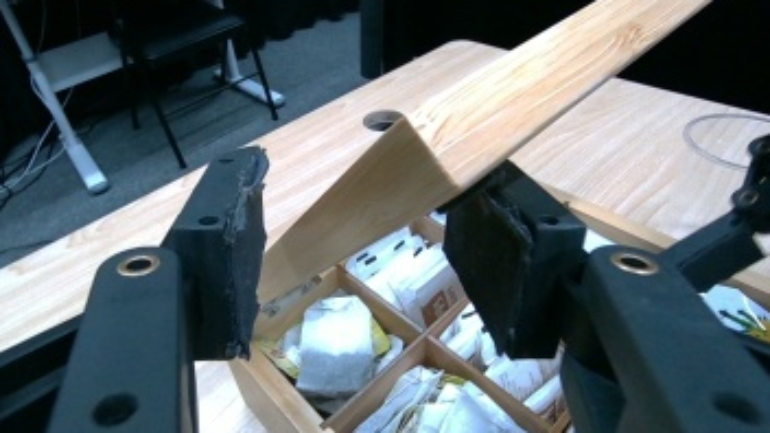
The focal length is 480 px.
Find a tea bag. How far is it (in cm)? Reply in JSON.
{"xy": [337, 355], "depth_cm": 24.9}
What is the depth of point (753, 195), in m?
0.170
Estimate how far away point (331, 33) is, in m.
2.687
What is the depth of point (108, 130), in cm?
205.5
